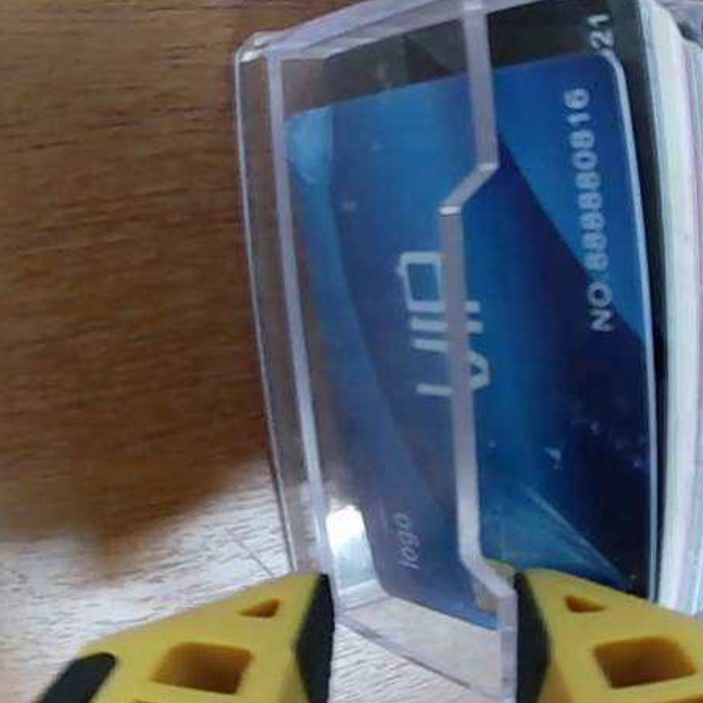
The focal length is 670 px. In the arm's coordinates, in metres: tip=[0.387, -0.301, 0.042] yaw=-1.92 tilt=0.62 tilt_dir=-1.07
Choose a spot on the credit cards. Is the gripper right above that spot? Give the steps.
Credit cards: pixel (524, 315)
Spot straight below the gripper: (448, 587)
Offset right in the image ≈ -0.001 m
Offset up in the image ≈ 0.043 m
Image right, in the arm's axes = (cos(yaw), sin(yaw)) = (cos(-1.92), sin(-1.92)) = (-0.342, -0.940)
Image up, in the arm's axes = (-sin(yaw), cos(yaw)) = (0.940, -0.342)
Move = offset right × image right + offset up × image up = -0.001 × (-0.342, -0.940) + 0.043 × (0.940, -0.342) = (0.041, -0.014) m
Goal = tip + move = (0.387, -0.301) + (0.041, -0.014) = (0.428, -0.315) m
Distance to move = √(0.041² + (-0.014)²) = 0.043 m
Lined up (within 0.02 m)? 0.043 ≥ 0.02, so no
